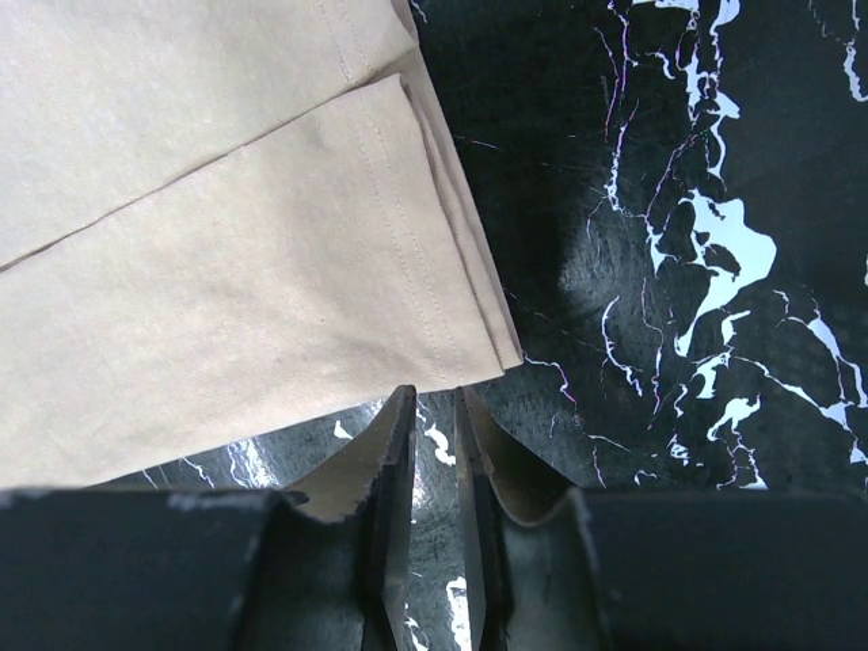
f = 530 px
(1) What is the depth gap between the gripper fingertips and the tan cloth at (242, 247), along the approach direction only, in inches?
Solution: Approximately 2.9 in
